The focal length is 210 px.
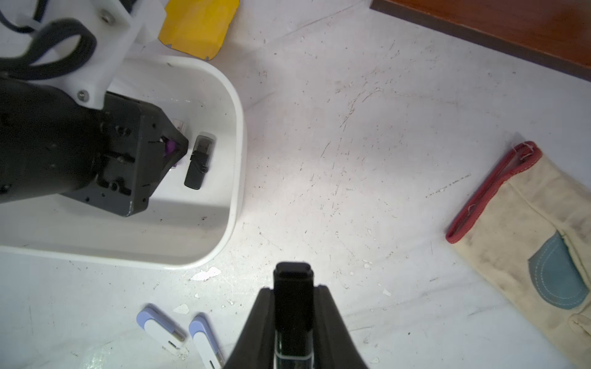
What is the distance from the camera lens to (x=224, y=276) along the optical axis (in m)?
0.237

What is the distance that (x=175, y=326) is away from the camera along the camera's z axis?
0.239 m

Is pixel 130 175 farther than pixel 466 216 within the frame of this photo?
No

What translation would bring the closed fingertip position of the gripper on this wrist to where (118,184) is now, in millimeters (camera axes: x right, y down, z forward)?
(-112, -49, 38)

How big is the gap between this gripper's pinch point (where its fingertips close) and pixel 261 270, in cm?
15.1

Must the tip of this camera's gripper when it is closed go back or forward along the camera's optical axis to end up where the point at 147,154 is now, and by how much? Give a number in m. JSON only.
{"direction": "forward", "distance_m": 0.043}

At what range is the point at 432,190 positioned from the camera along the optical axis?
230mm

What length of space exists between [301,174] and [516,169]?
222mm

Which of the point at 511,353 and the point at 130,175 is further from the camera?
the point at 511,353

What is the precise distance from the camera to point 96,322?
0.242 metres

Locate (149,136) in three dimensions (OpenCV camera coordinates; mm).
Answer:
(-94, -28, 137)

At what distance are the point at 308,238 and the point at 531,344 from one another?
0.269m

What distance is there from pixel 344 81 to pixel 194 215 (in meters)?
0.221

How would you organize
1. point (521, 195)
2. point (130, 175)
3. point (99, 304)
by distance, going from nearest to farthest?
point (130, 175) → point (521, 195) → point (99, 304)

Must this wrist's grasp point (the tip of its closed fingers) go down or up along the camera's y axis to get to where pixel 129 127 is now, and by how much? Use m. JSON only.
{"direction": "up", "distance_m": 0.082}

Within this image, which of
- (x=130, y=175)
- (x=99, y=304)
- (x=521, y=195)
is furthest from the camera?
(x=99, y=304)

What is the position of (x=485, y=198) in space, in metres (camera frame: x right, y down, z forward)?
(0.203, 0.017, 0.217)

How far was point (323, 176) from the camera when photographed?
0.233 m

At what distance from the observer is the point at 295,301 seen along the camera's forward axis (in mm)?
81

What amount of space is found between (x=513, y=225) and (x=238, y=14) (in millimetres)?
371

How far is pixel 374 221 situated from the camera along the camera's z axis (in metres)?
0.232

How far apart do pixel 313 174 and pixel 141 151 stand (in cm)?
15.7

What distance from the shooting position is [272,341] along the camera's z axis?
0.077 m

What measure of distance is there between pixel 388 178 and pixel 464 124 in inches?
3.97

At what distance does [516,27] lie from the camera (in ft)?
0.689

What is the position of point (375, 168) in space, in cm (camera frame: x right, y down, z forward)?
(9.3, -1.4, 23.1)

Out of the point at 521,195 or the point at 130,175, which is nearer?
the point at 130,175
